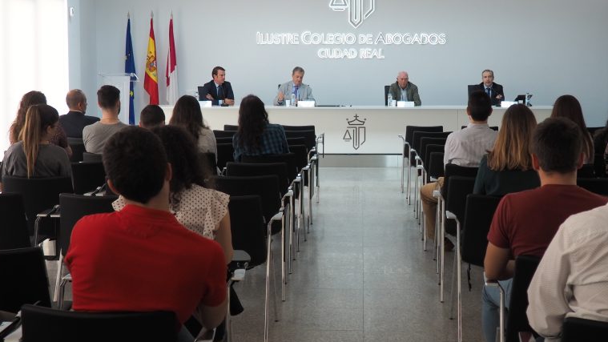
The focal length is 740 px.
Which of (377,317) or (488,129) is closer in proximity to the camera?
(377,317)

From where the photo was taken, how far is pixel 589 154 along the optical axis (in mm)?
4480

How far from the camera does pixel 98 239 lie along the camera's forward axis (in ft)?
6.77

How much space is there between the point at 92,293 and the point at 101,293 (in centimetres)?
3

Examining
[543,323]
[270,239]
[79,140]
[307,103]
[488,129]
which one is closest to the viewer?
[543,323]

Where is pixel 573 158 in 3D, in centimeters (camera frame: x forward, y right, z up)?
(264, 97, 4)

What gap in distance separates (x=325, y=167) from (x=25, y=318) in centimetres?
880

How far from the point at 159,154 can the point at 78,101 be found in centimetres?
503

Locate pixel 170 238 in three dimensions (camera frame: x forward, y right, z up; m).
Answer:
(2.05, -0.37, -0.18)

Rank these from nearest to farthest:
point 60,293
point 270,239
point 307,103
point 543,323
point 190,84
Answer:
point 543,323 < point 60,293 < point 270,239 < point 307,103 < point 190,84

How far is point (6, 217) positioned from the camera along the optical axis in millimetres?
3738

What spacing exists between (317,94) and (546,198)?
405 inches

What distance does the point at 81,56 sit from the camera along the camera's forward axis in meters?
12.5

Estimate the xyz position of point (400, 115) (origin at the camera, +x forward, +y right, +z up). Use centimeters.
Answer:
(1087, 143, 82)

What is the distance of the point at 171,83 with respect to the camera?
12.9 m

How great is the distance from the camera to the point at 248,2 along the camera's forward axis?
12.7 m

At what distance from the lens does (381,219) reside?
23.0 ft

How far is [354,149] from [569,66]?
450cm

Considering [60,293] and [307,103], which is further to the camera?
[307,103]

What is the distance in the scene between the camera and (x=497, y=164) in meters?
3.78

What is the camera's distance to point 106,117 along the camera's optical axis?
6.00m

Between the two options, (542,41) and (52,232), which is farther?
(542,41)

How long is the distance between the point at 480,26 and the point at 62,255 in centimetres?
1020
